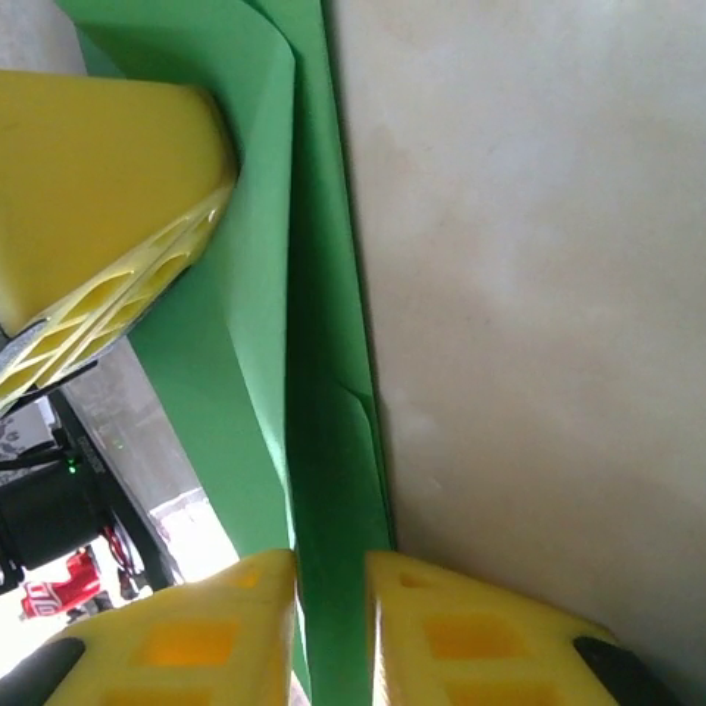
- Can you tell me how I should move the hand, sideways, vertically and forward or back, to get to the green sheet at 259,374?
- Travel 0.5 inches left, 1.0 inches up and 0.9 inches forward.
